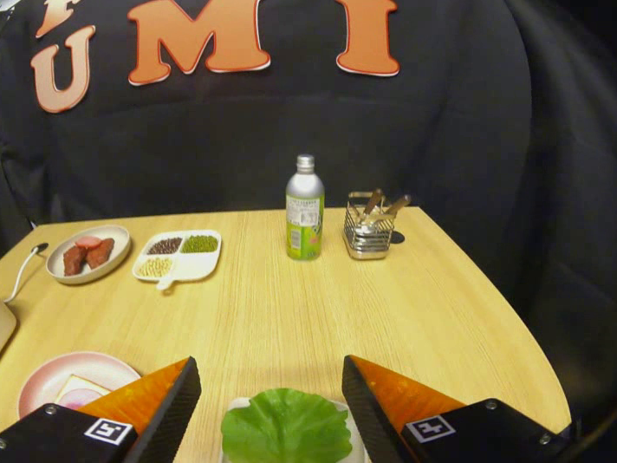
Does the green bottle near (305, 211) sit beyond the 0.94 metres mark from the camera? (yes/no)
No
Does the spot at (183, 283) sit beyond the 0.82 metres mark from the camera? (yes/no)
No
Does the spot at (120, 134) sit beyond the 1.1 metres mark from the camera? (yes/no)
No
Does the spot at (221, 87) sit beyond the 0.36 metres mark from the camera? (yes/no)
Yes
